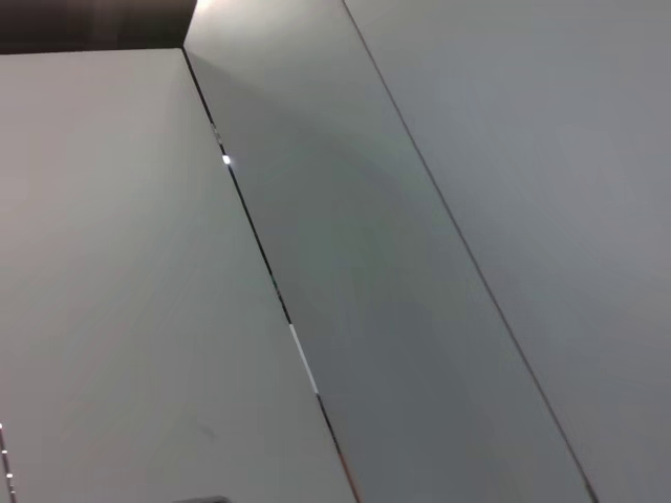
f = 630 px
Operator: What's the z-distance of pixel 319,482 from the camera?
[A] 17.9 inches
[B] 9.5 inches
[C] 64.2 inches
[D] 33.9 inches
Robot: [D]
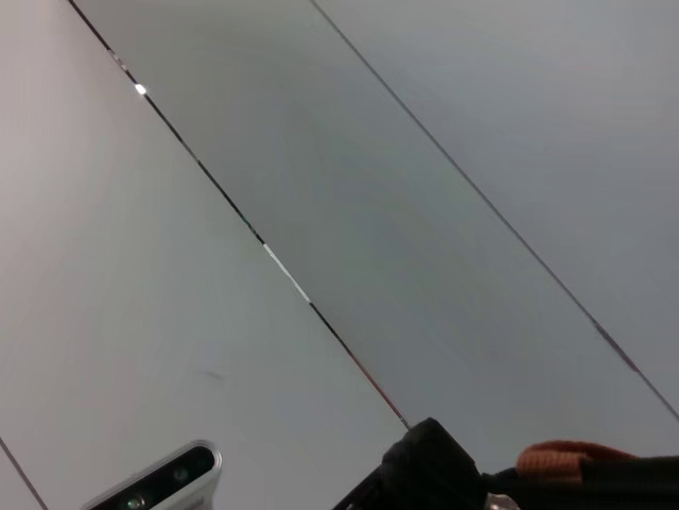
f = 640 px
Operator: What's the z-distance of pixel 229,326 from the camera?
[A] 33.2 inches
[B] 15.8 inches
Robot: [A]
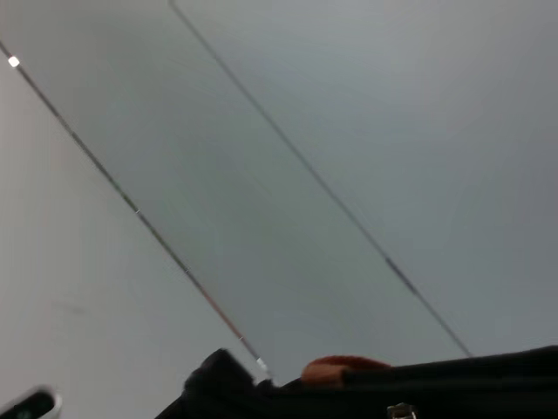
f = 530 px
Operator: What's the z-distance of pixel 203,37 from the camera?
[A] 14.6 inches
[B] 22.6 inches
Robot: [B]
